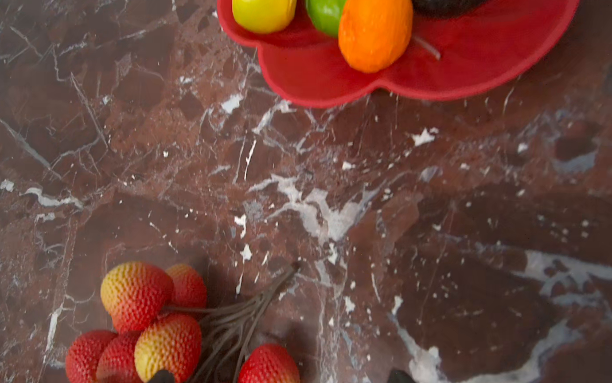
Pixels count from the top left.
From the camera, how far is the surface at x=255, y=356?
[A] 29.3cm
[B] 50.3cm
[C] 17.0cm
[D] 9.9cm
[C]
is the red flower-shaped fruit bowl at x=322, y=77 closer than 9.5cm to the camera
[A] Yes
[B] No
[B]
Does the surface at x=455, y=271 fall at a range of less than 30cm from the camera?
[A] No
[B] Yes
[B]
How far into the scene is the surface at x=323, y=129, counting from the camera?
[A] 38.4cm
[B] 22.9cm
[B]
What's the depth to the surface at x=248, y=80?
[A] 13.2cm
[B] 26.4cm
[B]
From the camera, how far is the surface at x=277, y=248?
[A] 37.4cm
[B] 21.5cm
[B]
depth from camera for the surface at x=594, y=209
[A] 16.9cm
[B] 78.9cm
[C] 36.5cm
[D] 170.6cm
[A]
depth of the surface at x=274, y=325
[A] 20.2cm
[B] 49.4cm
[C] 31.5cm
[A]
